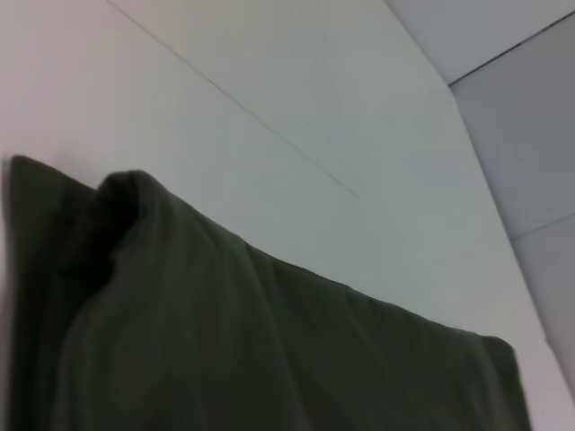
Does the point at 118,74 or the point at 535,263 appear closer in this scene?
the point at 118,74

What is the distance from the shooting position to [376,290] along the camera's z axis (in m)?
0.44

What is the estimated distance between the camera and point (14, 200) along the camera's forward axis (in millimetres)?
209

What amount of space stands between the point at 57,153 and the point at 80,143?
1.5cm

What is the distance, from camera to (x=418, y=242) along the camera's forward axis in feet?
1.89

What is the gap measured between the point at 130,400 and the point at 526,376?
2.000 feet

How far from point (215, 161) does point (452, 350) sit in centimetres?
30.4

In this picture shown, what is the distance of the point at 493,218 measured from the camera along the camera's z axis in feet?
3.18

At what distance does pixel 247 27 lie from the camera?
1.527ft

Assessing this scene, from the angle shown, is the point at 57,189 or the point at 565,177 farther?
the point at 565,177

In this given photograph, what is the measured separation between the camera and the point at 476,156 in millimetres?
1108

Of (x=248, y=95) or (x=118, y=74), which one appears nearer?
(x=118, y=74)

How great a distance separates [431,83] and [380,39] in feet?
0.76

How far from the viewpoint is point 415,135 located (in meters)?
0.78

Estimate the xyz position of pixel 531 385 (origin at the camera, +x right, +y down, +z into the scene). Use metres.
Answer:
(0.310, 0.207, 0.687)

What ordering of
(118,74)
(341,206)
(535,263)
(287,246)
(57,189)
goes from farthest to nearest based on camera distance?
(535,263), (341,206), (287,246), (118,74), (57,189)

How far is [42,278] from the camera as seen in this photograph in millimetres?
204

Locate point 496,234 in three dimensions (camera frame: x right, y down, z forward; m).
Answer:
(0.363, 0.026, 0.931)

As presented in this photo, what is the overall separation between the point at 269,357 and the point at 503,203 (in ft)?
2.84

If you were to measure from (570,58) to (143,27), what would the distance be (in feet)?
3.18

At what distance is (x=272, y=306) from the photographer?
0.31 metres

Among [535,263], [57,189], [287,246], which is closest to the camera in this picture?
[57,189]

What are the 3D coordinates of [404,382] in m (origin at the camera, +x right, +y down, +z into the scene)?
(0.090, 0.120, 0.404)
